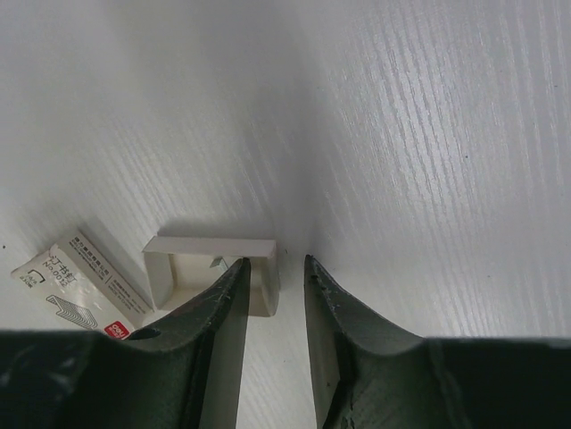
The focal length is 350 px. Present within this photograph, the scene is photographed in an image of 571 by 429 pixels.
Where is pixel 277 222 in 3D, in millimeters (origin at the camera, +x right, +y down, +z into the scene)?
(-3, 2, 142)

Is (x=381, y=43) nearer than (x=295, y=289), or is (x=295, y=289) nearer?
(x=381, y=43)

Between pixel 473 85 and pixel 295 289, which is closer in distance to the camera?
pixel 473 85

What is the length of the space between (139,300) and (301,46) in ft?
0.427

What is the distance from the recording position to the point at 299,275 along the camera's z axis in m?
0.152

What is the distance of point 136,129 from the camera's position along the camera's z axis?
0.131 m

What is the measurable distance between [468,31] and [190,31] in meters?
0.090

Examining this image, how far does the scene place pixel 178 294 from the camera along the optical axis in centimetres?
15.9

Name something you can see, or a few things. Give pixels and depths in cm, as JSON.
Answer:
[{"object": "printed sleeve", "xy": [76, 286], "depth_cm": 14.6}, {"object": "shallow white cardboard tray", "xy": [209, 243], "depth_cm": 14.7}]

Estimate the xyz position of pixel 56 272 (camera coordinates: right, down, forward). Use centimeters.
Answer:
(-9.6, 2.3, 14.4)

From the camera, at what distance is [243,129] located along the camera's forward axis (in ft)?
0.419

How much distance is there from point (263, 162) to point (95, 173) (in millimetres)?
69

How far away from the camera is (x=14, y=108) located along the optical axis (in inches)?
5.19

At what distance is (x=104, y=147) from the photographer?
13.5 cm

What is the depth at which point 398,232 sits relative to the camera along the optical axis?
140 mm

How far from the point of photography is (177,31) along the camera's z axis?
11.6 cm
